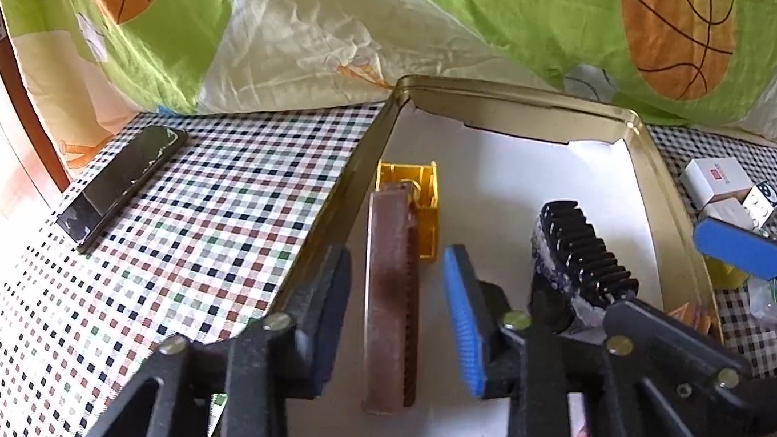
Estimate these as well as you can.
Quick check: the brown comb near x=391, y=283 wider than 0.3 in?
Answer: Yes
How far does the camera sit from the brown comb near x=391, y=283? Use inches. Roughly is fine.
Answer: 5
